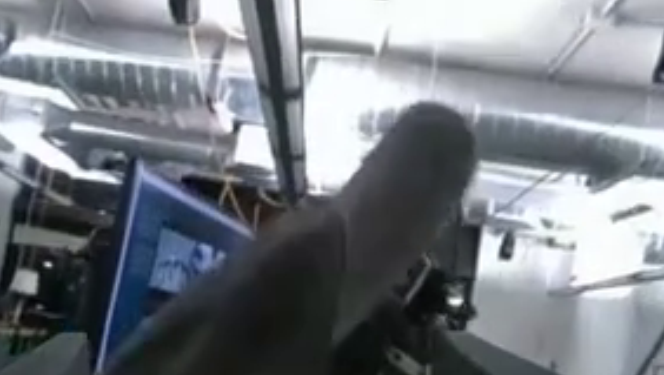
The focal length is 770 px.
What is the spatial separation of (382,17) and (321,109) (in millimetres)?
693

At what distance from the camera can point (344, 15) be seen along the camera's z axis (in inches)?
172.30

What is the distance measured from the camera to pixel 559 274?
5.585 m

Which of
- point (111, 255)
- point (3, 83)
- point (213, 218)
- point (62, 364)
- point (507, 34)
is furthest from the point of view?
point (3, 83)

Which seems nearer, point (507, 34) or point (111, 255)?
point (111, 255)

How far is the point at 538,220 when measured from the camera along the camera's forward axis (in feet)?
18.321

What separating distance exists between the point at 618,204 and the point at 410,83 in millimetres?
1748

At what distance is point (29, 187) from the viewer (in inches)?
217.23

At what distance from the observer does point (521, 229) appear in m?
5.630

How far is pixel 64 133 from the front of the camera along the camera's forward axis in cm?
556.8

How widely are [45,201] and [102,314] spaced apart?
4.742m

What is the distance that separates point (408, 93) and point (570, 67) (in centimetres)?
91.0

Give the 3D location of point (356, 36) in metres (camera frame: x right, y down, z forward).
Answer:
(0.121, -0.878, 4.622)

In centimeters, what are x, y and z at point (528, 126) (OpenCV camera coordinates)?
(113.8, -35.8, 487.6)

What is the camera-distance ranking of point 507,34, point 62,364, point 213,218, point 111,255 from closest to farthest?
point 62,364
point 111,255
point 213,218
point 507,34

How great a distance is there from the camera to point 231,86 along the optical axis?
4881mm

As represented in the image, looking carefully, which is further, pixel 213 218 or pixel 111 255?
pixel 213 218

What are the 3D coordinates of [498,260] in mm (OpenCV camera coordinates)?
(1114, 514, 5573)

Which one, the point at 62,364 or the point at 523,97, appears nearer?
the point at 62,364

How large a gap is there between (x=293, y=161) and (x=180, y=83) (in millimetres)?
1016

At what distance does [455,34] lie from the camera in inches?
176.51

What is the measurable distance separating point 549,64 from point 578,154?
696 mm

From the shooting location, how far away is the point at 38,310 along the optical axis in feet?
17.505
